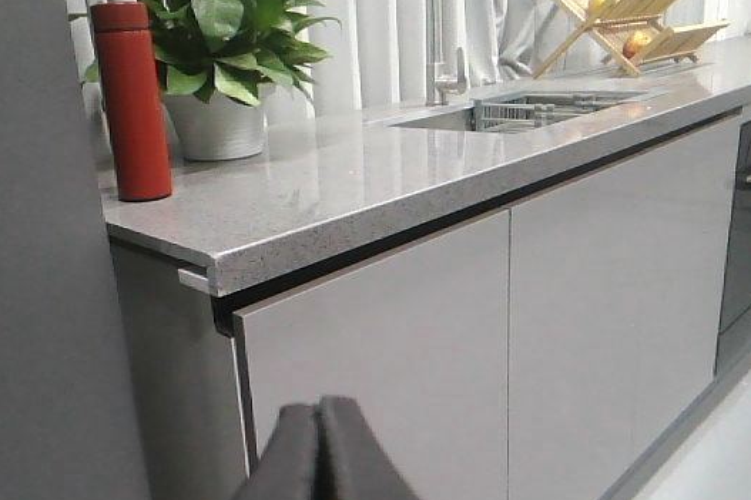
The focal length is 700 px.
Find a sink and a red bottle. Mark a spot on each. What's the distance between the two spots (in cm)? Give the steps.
Sink: pixel (530, 106), depth: about 152.8 cm
Red bottle: pixel (131, 99), depth: about 81.8 cm
Difference across the image: about 69.4 cm
Depth difference = 152.8 - 81.8 = 71.0 cm
Total distance = sqrt(difference across the image^2 + depth difference^2) = sqrt(69.4^2 + 71.0^2) = 99.3 cm
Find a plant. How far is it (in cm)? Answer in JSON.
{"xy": [215, 29], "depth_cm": 93.2}
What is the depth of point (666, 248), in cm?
142.6
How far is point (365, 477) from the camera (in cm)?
8.7
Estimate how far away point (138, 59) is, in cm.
80.7
